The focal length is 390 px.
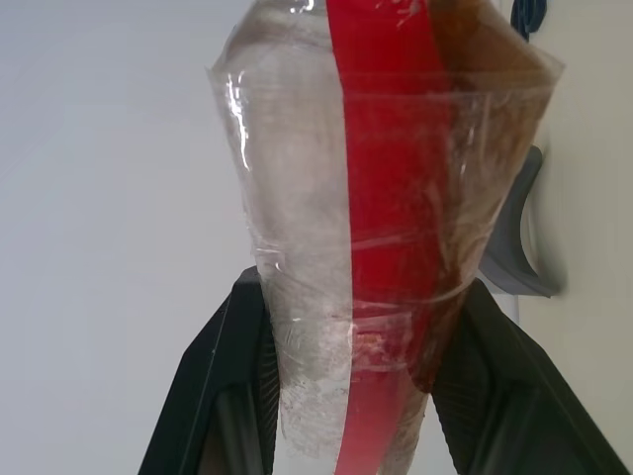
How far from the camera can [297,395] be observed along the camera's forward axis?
8.0 cm

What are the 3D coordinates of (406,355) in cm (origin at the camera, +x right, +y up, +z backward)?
(1.6, -2.0, -6.7)

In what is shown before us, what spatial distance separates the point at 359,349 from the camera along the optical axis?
0.219ft

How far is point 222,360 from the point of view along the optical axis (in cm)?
6.2

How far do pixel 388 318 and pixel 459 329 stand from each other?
0.014 metres

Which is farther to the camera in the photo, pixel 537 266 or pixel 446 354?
pixel 537 266

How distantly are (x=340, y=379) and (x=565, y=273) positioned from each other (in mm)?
403

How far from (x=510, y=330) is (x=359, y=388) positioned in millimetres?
28

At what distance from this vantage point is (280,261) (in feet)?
0.210

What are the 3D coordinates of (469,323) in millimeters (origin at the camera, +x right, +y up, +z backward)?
(26, -14, -66)

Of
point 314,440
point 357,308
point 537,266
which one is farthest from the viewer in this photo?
point 537,266

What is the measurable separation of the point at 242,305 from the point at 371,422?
0.036 m

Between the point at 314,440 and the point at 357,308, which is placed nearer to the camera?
the point at 357,308

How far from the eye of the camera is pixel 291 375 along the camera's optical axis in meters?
0.076

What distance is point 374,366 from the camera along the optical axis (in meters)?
0.068

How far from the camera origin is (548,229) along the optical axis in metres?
0.422

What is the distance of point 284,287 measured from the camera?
66 mm

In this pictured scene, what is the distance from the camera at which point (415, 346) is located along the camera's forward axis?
6.7 cm

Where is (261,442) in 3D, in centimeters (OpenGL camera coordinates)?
(-0.9, -3.5, -6.6)

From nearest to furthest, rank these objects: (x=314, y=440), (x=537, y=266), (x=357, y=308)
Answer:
(x=357, y=308) → (x=314, y=440) → (x=537, y=266)

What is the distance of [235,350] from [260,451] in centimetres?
1.9
